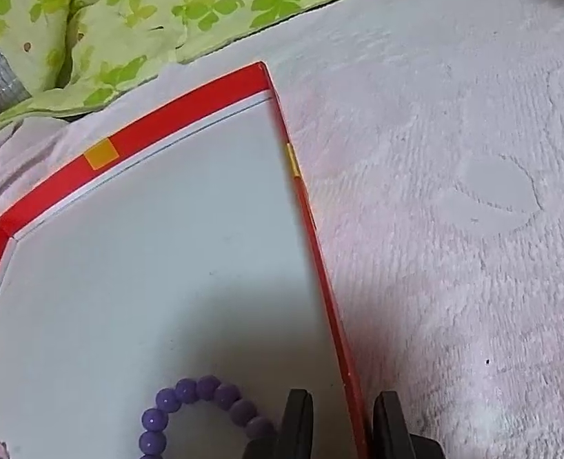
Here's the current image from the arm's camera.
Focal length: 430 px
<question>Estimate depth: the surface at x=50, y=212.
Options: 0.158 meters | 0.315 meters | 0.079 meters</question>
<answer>0.315 meters</answer>
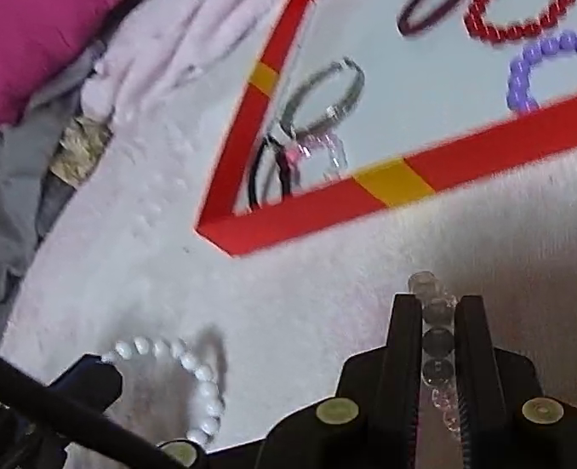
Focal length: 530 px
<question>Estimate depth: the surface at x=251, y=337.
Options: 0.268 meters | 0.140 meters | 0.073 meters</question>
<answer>0.268 meters</answer>
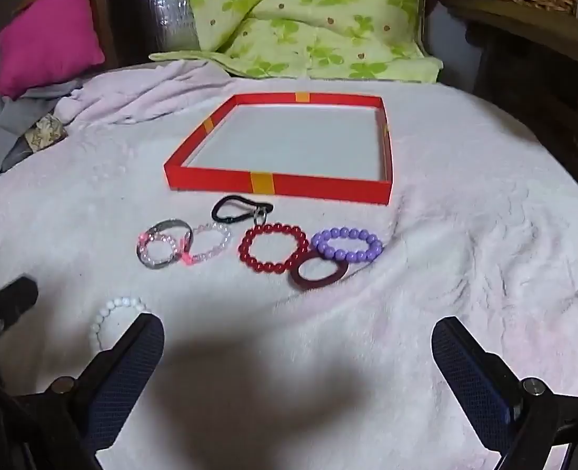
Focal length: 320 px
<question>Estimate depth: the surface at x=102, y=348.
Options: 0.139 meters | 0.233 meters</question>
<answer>0.233 meters</answer>
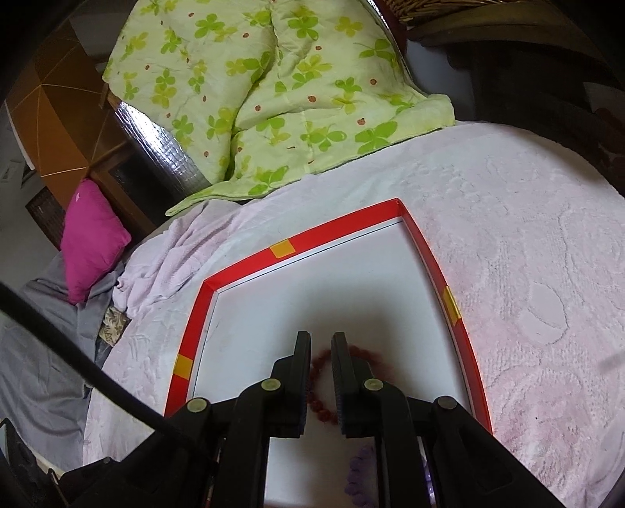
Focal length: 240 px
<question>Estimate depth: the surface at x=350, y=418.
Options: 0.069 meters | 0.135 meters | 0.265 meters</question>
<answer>0.069 meters</answer>
